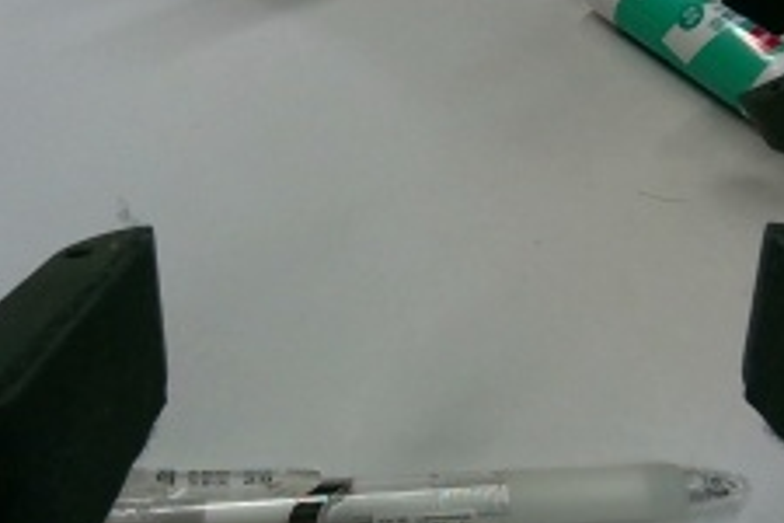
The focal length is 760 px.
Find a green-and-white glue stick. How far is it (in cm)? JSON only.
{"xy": [712, 47], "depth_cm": 24.8}
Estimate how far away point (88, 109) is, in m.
0.222
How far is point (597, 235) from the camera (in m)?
0.212
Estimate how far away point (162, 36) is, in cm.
24.8
